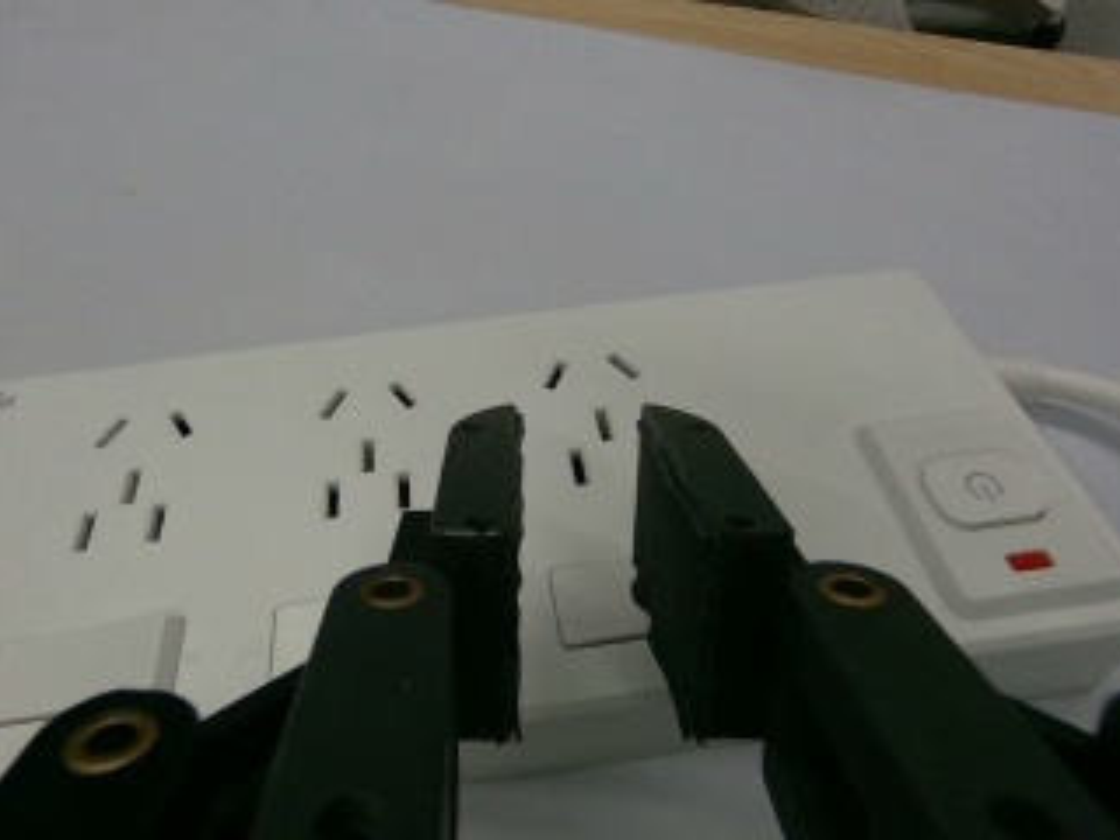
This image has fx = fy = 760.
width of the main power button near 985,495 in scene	0.7 in
